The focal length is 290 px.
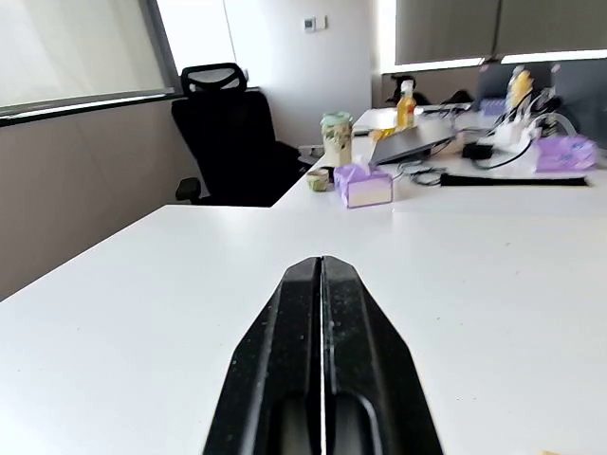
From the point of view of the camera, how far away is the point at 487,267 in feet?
1.24

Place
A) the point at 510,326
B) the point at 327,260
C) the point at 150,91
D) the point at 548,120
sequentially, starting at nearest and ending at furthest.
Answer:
the point at 327,260 → the point at 510,326 → the point at 548,120 → the point at 150,91

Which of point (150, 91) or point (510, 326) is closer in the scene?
point (510, 326)

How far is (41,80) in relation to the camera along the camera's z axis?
1033 millimetres

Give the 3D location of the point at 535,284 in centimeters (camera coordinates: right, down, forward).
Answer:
(26.3, 4.5, 34.2)

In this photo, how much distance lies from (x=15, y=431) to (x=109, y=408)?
8.2 cm

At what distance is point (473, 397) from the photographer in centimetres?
23.7

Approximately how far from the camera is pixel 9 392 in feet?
0.92

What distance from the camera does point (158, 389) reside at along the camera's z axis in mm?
270

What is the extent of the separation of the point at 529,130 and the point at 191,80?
1.43m

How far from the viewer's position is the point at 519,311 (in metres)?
0.31

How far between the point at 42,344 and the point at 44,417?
0.373ft

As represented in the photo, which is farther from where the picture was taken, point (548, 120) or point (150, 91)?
point (150, 91)

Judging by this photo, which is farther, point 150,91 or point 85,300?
point 150,91

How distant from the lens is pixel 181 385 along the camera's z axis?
27.2 centimetres

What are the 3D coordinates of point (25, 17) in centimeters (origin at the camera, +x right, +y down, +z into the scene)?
(-100.6, -79.9, 96.1)

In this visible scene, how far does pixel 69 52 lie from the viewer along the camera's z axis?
3.688ft

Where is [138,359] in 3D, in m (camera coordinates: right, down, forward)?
(-0.183, 0.119, 0.303)

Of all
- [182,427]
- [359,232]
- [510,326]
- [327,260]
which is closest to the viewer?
[327,260]

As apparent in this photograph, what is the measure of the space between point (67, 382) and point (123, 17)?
172.2 centimetres

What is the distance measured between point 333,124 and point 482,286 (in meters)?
0.55

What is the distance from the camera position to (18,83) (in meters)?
0.97

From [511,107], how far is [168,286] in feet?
4.81
